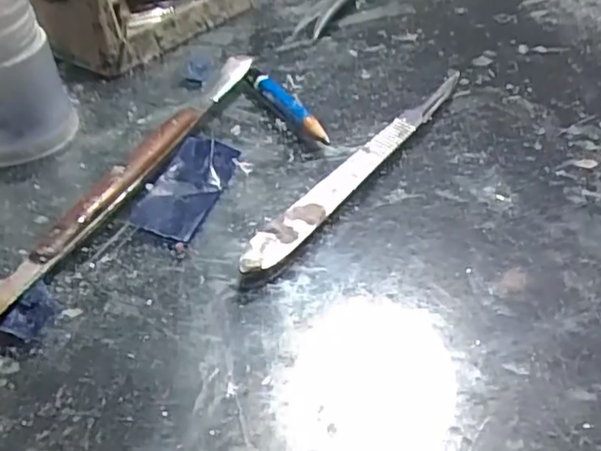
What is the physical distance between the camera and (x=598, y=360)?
15.8cm

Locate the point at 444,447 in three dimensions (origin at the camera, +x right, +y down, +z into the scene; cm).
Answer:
(3.3, 5.0, 14.2)

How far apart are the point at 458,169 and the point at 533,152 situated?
0.030m

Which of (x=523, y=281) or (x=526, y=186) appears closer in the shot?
(x=523, y=281)

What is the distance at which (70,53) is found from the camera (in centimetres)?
27.9

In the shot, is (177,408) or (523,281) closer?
(177,408)

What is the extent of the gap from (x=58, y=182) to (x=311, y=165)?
0.088m

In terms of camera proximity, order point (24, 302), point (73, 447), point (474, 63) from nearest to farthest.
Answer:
1. point (73, 447)
2. point (24, 302)
3. point (474, 63)

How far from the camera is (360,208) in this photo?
7.89 inches

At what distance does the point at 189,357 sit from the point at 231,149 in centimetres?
8.9

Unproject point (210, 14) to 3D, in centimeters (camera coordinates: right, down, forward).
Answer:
(-4.5, -10.5, 30.8)

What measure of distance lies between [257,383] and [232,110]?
5.13 inches

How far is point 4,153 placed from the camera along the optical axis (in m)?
0.222

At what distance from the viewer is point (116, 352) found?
0.161 meters

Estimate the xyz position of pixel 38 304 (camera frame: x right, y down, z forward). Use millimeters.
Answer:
(-70, 21, 167)

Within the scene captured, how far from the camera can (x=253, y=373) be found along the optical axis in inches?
6.14

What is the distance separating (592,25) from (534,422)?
0.778 feet

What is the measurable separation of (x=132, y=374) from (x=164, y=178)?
75 millimetres

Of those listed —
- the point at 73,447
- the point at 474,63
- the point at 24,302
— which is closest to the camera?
the point at 73,447

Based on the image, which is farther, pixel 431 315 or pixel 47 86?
pixel 47 86

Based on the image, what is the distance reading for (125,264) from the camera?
184 millimetres

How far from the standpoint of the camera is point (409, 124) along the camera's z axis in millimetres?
234

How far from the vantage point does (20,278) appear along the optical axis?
17.3 centimetres
